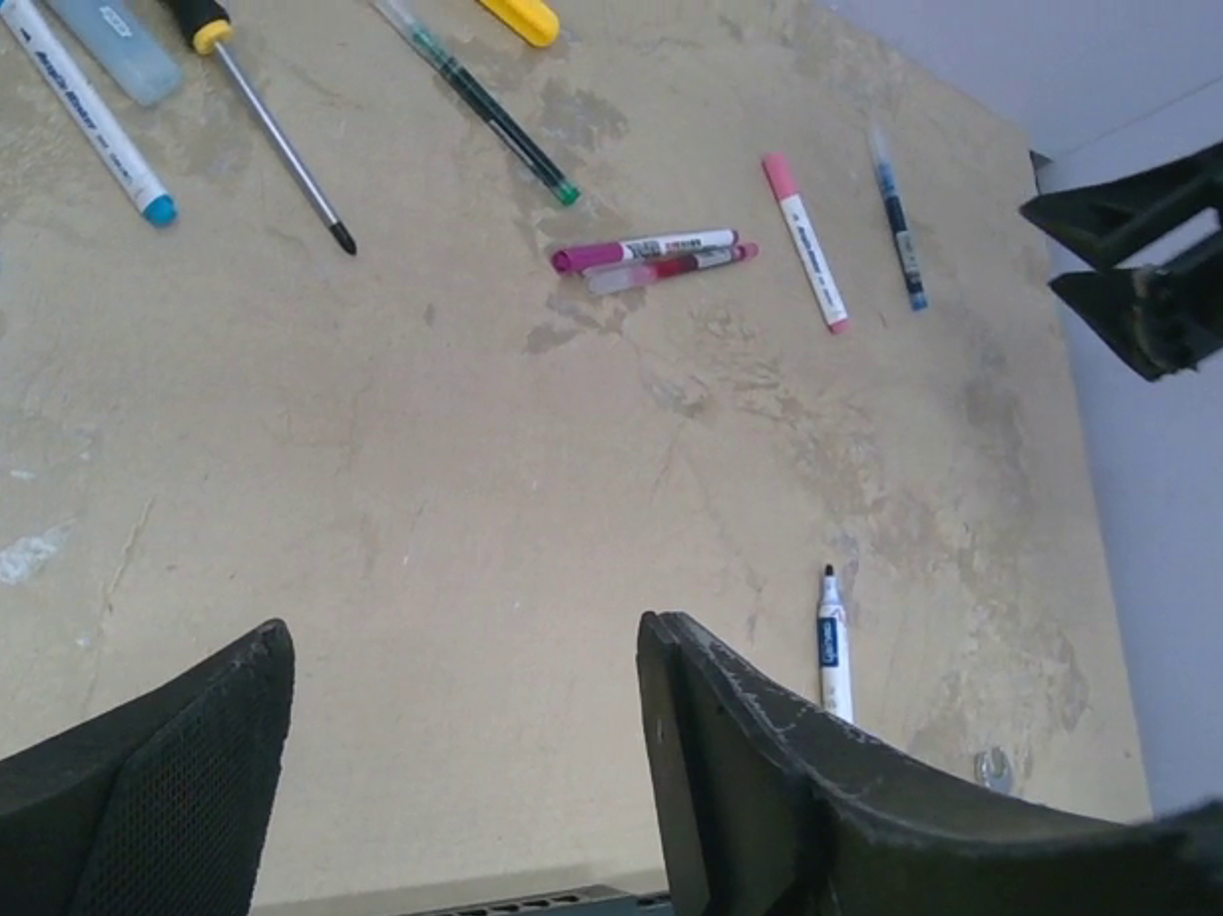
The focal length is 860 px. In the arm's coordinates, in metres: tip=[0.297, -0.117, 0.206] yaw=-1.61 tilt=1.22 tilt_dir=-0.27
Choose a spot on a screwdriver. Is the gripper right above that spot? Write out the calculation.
Screwdriver: pixel (210, 40)
Spot straight below the gripper: (207, 690)
Offset right in the picture ≈ -0.035 m
Offset up in the picture ≈ 0.253 m
Picture right, in the arm's axes = (cos(yaw), sin(yaw)) = (cos(-1.61), sin(-1.61)) = (-0.039, -0.999)
Picture up, in the arm's axes = (-sin(yaw), cos(yaw)) = (0.999, -0.039)
Move = offset right × picture right + offset up × picture up = -0.035 × (-0.039, -0.999) + 0.253 × (0.999, -0.039) = (0.254, 0.025) m
New position = tip + move = (0.297, -0.117) + (0.254, 0.025) = (0.551, -0.092) m
Length of the move = √(0.254² + 0.025²) = 0.255 m
Lined up (within 0.02 m)? 0.255 ≥ 0.02, so no
